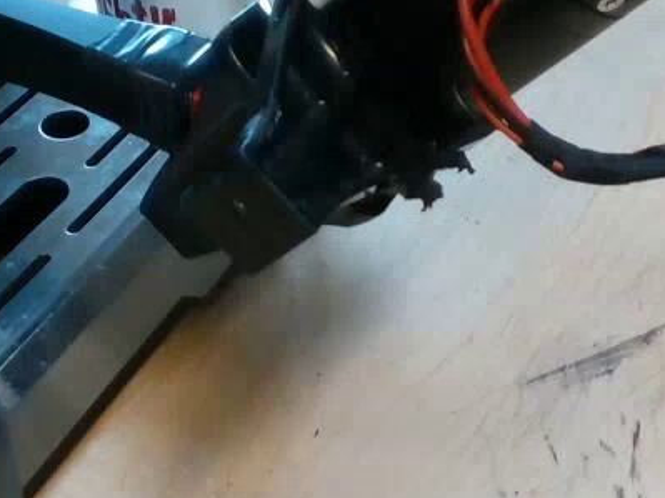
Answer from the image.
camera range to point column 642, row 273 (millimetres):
428
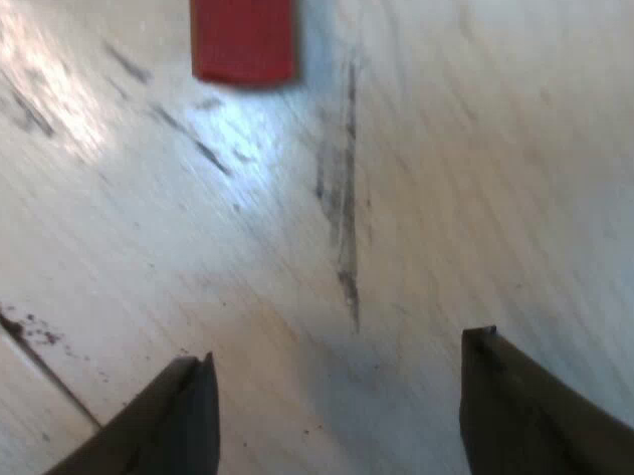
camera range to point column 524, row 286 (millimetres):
171
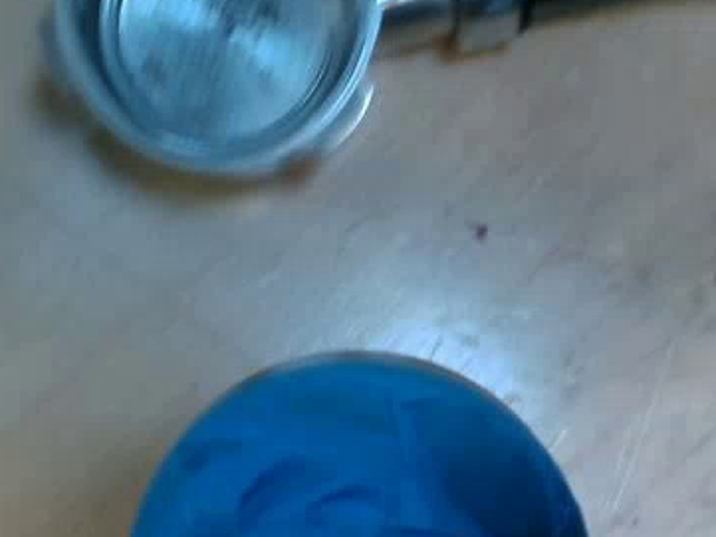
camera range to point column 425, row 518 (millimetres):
112
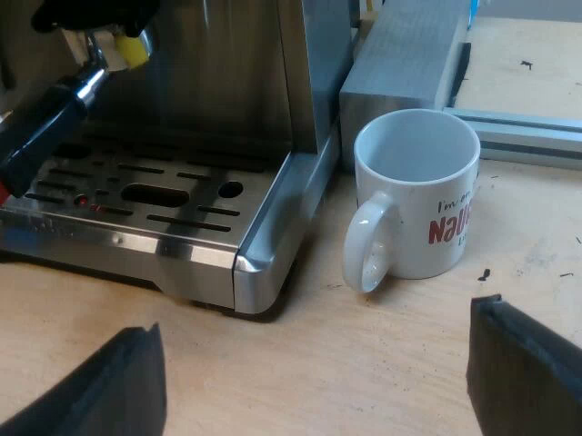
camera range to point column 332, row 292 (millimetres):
409
